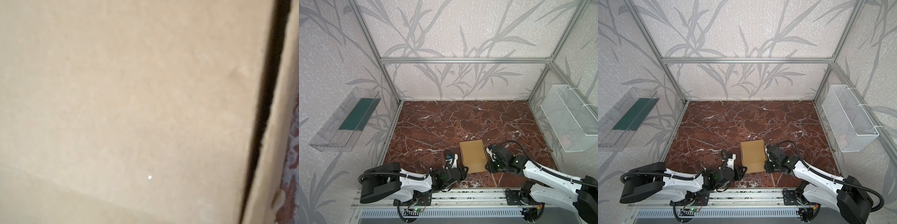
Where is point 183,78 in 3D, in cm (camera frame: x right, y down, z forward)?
(1.1, -0.9, 8.1)

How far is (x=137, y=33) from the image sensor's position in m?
0.088

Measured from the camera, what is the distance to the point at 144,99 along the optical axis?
88 millimetres

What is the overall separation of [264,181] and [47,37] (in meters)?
0.085

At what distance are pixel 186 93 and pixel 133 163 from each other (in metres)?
0.028

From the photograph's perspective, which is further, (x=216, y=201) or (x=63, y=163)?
(x=63, y=163)

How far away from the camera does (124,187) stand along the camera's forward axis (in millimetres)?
95

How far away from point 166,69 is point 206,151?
0.083 feet

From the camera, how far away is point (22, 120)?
4.59 inches

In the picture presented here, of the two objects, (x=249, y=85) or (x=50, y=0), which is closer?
(x=249, y=85)

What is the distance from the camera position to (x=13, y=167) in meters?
0.124

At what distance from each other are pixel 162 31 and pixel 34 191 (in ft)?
0.259

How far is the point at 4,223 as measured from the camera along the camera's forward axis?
135mm

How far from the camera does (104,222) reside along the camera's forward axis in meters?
0.101

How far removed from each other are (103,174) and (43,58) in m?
0.043

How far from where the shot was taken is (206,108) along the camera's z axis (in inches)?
3.07

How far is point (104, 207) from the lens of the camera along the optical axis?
10.0 centimetres

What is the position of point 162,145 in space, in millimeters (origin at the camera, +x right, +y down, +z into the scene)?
(5, 10, 86)

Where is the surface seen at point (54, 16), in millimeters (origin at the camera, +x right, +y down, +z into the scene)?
(-30, -29, 104)

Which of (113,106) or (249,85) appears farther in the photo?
(113,106)
